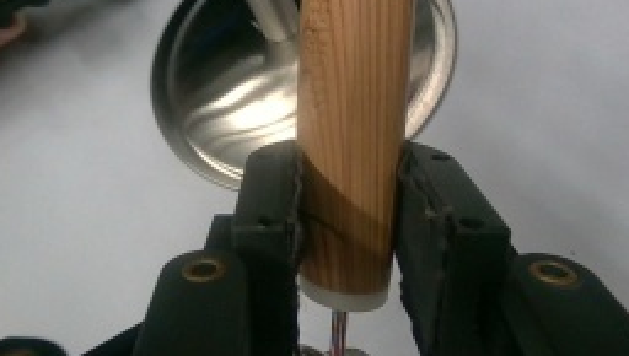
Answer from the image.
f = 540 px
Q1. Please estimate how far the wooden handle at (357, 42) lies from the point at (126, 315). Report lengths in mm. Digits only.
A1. 178

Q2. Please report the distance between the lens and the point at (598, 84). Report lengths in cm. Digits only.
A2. 21.4

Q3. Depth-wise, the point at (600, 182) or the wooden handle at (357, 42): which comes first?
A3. wooden handle at (357, 42)

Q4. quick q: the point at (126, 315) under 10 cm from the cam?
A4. No.

